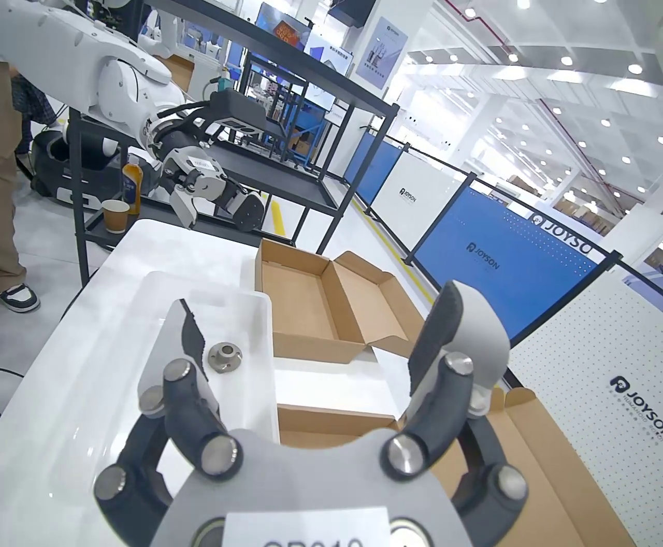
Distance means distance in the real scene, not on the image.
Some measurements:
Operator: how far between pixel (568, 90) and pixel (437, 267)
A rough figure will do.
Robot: About 3483mm
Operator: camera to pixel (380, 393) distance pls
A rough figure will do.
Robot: About 477mm
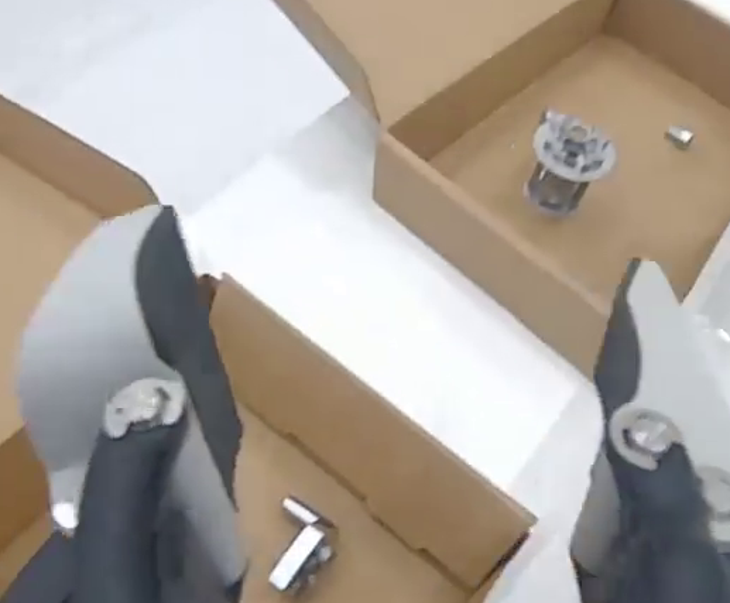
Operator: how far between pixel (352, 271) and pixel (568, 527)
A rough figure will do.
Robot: About 203mm
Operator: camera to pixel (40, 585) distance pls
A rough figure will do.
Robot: About 88mm
